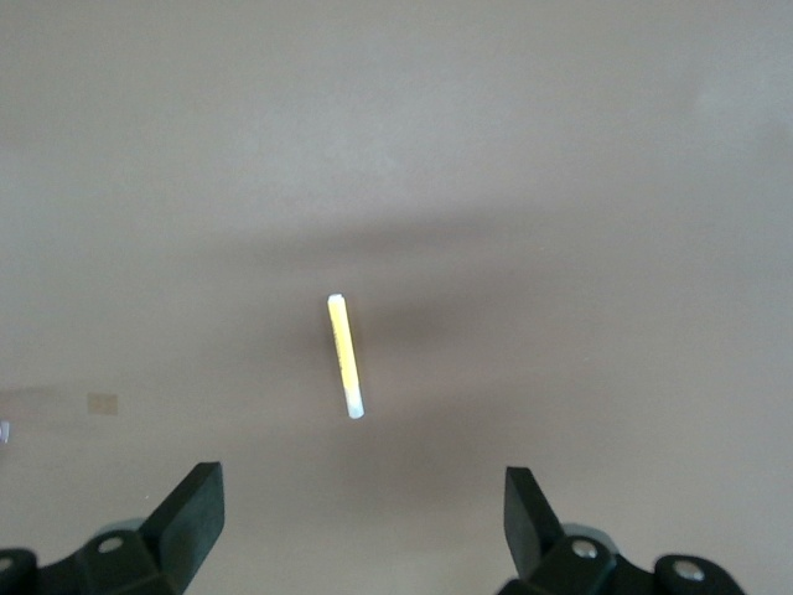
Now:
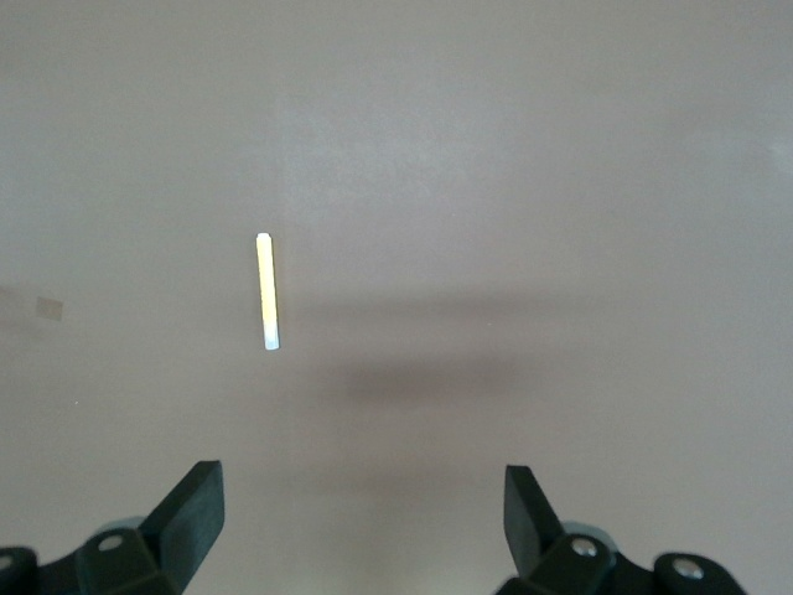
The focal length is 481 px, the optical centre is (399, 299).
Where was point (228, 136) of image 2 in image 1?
[285, 192]
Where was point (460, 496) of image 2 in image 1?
hidden
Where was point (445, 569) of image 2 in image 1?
out of view
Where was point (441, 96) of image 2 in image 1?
[523, 120]
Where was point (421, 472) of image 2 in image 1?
hidden
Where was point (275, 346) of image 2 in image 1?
[360, 413]
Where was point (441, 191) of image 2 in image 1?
[529, 227]
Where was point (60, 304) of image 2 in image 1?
[114, 397]
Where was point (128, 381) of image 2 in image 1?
hidden
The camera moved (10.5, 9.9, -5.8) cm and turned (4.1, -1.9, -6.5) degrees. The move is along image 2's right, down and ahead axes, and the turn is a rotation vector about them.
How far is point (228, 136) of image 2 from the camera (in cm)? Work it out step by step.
Same point in image 1: (285, 192)
Lens distortion: small
Without the rotation = (285, 192) rotated by (-4.1, 1.9, 6.5) degrees = (314, 217)
Parallax in x = 314 − 228 = 86 px
Pixels from centre = 314 − 399 = -85 px
Depth = (focal length × move right − pixels from centre × move ahead) / parallax = (481 × 10.5 − (-85) × (-5.8)) / 86 = (5050.5 − 493) / 86 = 4557.5 / 86 = 53.0 cm
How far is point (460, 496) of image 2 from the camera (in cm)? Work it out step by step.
Same point in image 1: hidden, so can't triangulate
Depth by eye ≈ 59.7 cm
